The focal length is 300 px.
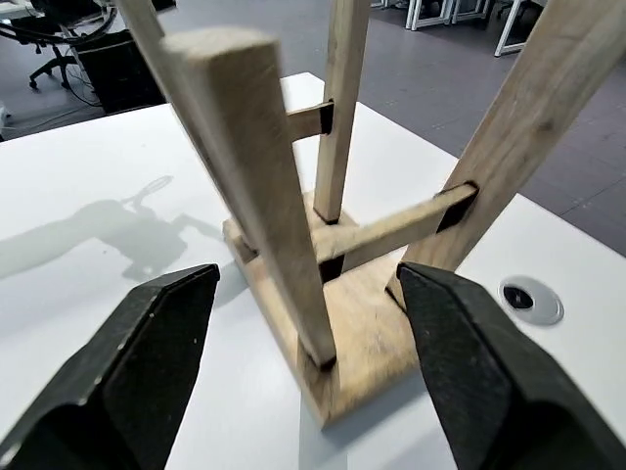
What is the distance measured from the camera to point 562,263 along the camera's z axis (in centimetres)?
32.1

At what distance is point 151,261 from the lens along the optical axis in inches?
13.25

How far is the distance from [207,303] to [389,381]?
0.583ft

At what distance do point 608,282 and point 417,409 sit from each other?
0.256 m

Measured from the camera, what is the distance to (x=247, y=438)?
0.217 meters

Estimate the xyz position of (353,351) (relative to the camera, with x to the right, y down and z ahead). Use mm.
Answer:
(34, 77, 233)

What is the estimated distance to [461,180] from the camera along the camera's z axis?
16.2cm

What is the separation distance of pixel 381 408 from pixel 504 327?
0.197m

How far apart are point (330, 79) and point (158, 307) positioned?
221 millimetres

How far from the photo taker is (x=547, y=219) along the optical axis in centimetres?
36.2

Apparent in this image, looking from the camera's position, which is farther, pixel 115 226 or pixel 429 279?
pixel 115 226

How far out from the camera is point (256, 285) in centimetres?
27.8

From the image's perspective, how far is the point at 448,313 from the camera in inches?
2.71

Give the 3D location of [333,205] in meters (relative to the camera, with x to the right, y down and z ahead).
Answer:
(0.023, -0.050, 0.305)

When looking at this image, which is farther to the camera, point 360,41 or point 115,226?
point 115,226

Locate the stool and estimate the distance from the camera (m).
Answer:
(367, 334), 0.242 m

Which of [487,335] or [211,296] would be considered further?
[211,296]

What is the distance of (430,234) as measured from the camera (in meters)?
0.162
